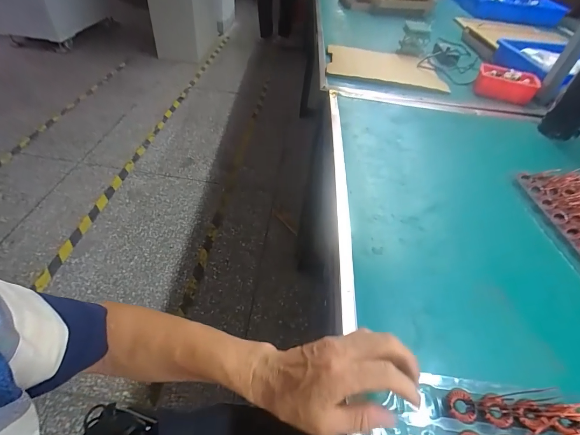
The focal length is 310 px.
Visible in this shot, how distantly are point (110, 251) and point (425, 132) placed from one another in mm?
1148

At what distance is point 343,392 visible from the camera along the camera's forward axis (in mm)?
242

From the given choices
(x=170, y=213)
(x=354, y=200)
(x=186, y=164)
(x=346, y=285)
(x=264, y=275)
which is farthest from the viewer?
(x=186, y=164)

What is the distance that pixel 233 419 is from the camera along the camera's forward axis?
0.700 m

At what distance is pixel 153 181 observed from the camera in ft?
4.712

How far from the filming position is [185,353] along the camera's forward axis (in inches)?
12.43

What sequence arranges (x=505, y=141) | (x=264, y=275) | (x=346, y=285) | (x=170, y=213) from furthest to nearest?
(x=170, y=213)
(x=264, y=275)
(x=505, y=141)
(x=346, y=285)

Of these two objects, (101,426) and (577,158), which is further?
(577,158)

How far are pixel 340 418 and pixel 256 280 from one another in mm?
996

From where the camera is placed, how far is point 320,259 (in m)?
1.226

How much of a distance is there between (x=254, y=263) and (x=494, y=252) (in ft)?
2.987

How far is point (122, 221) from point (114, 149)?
460mm

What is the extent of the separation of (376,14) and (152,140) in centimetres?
124.7

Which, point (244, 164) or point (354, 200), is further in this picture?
point (244, 164)

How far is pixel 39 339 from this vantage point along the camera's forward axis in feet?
0.829

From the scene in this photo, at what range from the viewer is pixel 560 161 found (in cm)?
67.4

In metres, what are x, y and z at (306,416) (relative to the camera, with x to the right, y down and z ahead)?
(0.013, 0.159, 0.251)

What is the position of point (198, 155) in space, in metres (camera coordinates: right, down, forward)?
(-0.463, -0.313, 1.587)

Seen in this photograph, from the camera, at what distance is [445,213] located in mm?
515

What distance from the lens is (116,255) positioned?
3.882 ft

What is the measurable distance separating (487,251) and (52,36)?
248.0cm

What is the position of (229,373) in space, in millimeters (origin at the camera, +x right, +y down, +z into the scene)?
(-57, 145, 290)

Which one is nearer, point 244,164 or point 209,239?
point 209,239
